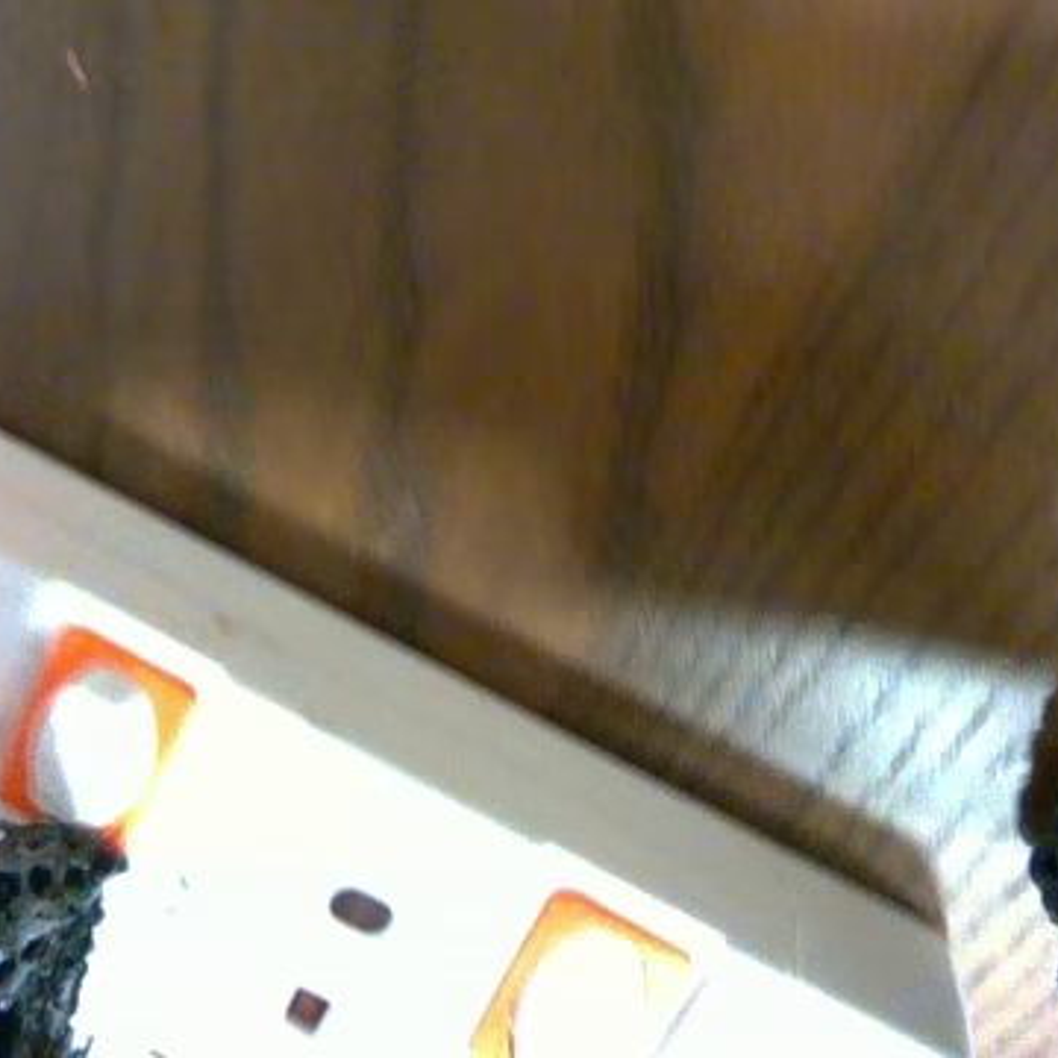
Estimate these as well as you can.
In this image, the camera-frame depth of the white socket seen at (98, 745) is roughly 9.6 cm.
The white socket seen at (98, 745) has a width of 1.2 cm.
